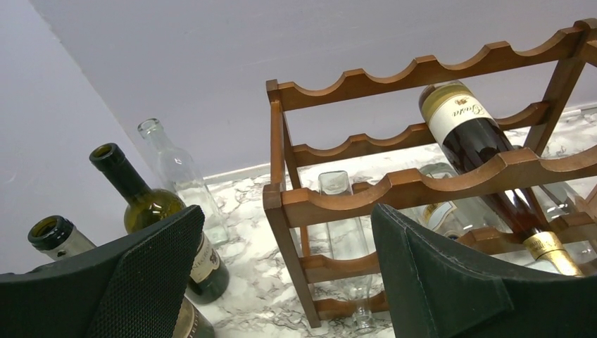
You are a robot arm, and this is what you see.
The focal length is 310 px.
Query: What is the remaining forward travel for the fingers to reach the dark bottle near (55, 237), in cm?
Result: Around 3.3 cm forward.
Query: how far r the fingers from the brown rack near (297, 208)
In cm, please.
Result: roughly 11.4 cm
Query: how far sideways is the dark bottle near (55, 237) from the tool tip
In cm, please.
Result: 18.5 cm left or so.
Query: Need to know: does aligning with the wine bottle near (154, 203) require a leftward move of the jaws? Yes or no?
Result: yes
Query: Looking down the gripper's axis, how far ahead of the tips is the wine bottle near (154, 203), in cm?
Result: Estimated 12.1 cm.
